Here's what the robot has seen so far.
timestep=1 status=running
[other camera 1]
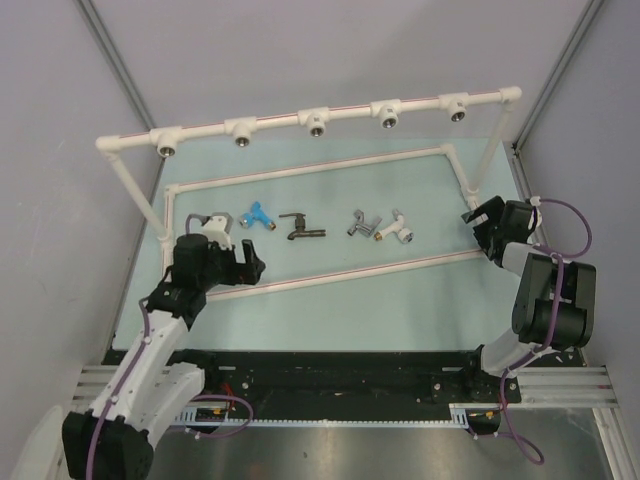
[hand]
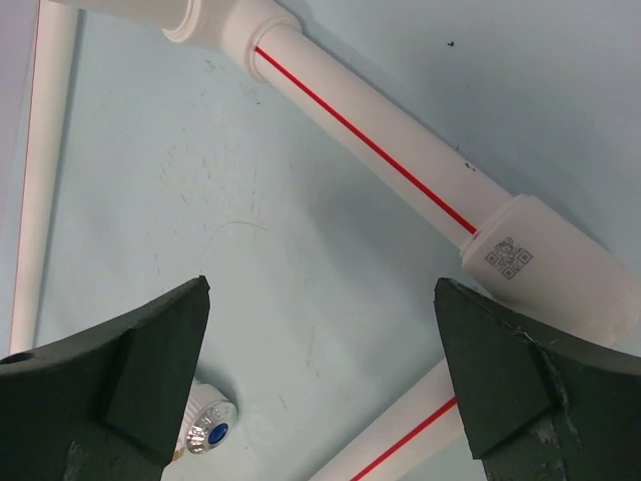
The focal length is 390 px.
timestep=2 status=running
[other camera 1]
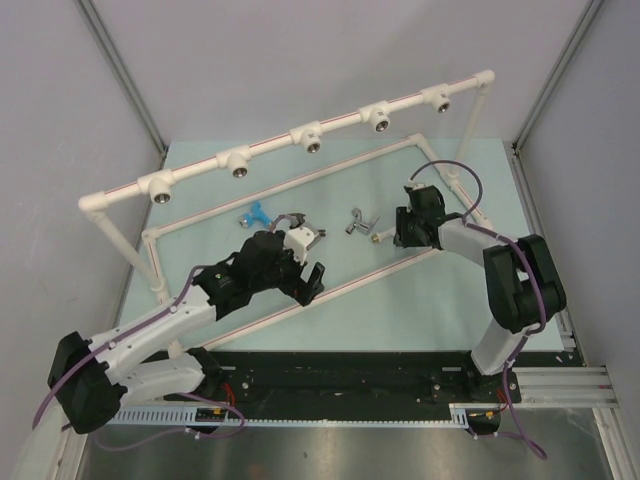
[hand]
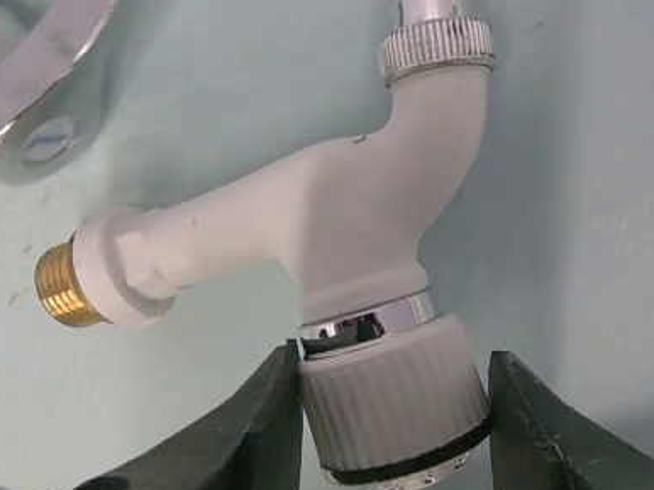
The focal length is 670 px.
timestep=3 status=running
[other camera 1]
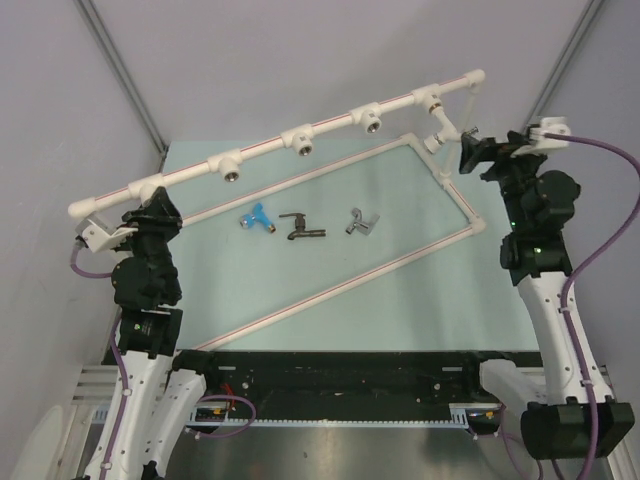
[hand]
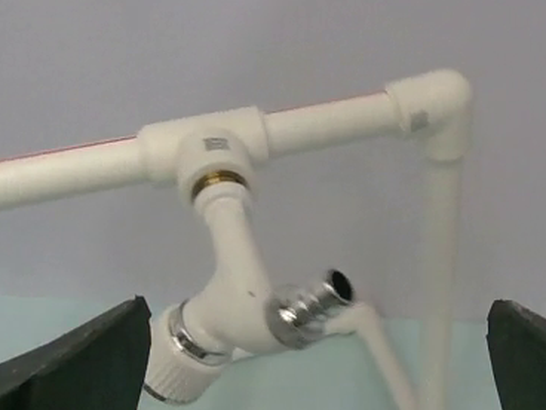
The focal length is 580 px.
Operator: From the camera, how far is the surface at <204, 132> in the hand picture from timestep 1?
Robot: Roughly 24.0 centimetres.
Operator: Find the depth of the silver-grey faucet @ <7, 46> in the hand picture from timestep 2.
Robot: Roughly 16.0 centimetres.
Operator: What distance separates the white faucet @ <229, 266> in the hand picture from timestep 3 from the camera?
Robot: The depth is 24.3 centimetres.
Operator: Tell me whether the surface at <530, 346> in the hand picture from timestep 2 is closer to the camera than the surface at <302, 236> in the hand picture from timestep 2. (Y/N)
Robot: N
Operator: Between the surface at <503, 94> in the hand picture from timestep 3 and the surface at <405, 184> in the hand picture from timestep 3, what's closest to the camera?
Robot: I'd say the surface at <503, 94> in the hand picture from timestep 3.
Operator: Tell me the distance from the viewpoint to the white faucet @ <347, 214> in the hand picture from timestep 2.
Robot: It's about 13.1 centimetres away.
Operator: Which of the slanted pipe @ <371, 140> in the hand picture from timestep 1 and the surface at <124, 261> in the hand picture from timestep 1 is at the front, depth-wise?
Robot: Pretty sure it's the slanted pipe @ <371, 140> in the hand picture from timestep 1.
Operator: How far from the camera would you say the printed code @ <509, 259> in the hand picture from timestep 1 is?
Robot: It's about 11.4 centimetres away.
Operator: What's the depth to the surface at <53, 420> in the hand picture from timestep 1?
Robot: Looks like 6.5 centimetres.
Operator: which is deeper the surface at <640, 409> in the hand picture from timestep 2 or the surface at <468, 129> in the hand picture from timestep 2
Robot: My answer is the surface at <640, 409> in the hand picture from timestep 2.
